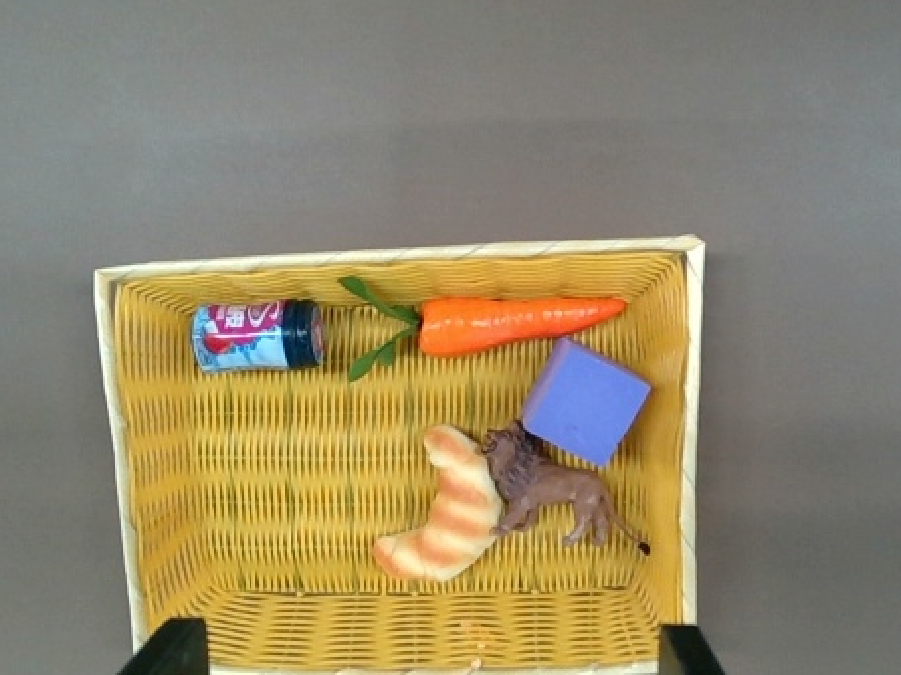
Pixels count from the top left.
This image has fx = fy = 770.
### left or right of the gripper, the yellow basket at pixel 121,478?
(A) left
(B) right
A

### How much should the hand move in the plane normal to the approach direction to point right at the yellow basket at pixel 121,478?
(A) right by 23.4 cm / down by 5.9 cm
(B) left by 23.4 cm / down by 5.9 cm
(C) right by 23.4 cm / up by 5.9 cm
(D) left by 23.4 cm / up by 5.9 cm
B

